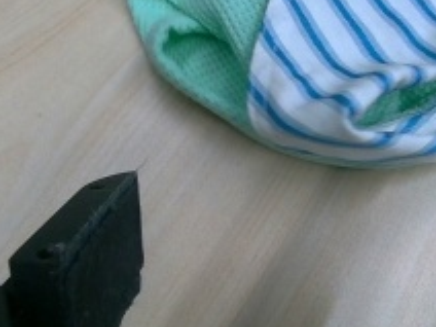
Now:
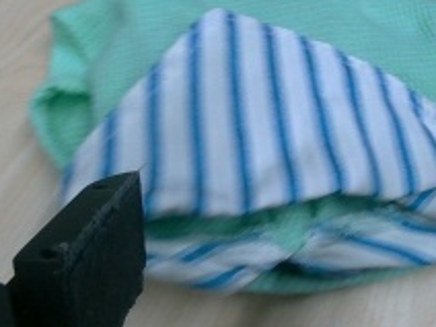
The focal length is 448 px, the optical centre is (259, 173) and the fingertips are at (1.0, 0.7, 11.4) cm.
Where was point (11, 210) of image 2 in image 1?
[123, 110]
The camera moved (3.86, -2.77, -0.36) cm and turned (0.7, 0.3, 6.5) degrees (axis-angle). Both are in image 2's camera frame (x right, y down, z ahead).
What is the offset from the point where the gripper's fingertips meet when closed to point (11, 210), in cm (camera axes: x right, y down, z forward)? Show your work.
Same point in image 1: (123, 110)
Lens distortion: small
Without the rotation = (123, 110) rotated by (-0.7, -0.3, -6.5) degrees = (115, 131)
Disparity in x = 115 - 11 = 104 px
Pixels from centre = 115 - 259 = -144 px
Depth = (focal length * move right - pixels from centre * move ahead) / disparity = (448 * 3.86 - (-144) * (-0.36)) / 104 = (1729.28 - 51.84) / 104 = 1677.44 / 104 = 16.1 cm
Right of the camera = (x - centre x) * depth / focal length = (11 - 259) * 16.1 / 448 = -8.9 cm
Down from the camera = (y - centre y) * depth / focal length = (210 - 173) * 16.1 / 448 = 1.3 cm
From the fingertips = (right, down, depth) - fingertips = (-8.9, 1.3, 16.1) - (1.0, 0.7, 11.4) = (-9.9, 0.6, 4.7) cm
Is that point where the fingertips would close? no
